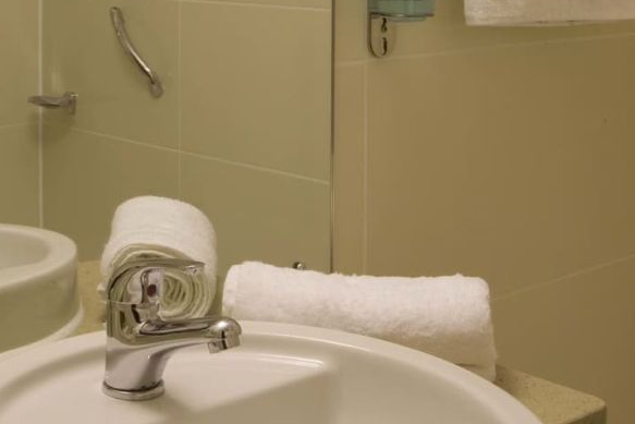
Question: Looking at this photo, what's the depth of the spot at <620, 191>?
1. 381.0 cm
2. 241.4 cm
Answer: 2.

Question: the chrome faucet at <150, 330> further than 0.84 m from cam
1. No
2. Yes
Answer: 2.

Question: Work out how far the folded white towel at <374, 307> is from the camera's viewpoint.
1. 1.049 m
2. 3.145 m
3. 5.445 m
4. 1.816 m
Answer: 4.

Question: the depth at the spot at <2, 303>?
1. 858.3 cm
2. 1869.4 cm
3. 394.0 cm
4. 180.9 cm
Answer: 4.

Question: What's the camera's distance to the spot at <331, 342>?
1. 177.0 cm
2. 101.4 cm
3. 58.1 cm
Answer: 1.

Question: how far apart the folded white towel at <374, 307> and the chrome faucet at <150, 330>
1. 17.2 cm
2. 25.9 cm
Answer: 2.

